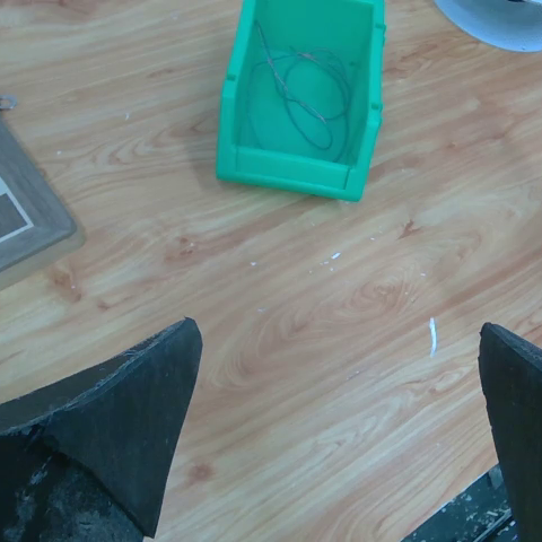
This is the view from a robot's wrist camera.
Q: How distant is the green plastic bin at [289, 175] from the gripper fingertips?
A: 267 millimetres
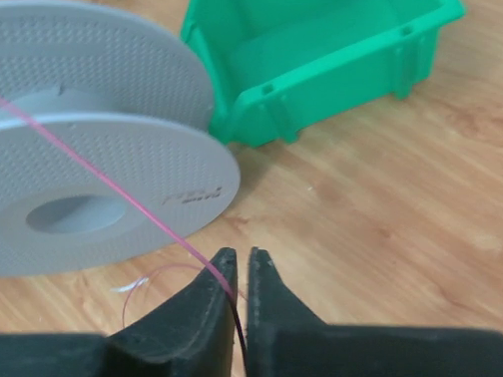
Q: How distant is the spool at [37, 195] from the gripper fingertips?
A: 124 millimetres
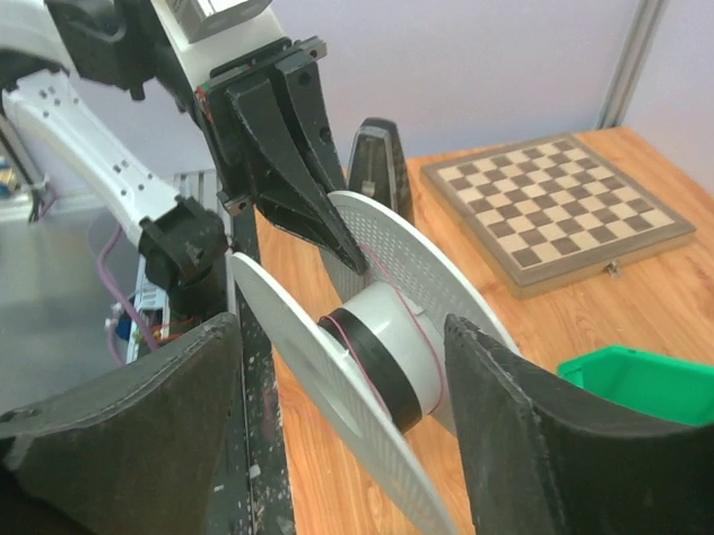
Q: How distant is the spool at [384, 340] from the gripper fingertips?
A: 107 millimetres
